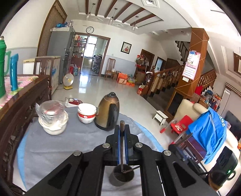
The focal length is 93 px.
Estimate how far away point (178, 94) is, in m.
1.97
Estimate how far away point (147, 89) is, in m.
3.27
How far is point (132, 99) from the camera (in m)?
2.90
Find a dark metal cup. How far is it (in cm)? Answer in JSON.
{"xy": [121, 177], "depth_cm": 27.0}
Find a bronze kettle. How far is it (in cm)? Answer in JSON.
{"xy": [108, 112], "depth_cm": 52.8}
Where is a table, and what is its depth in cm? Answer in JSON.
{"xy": [60, 144], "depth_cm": 36.9}
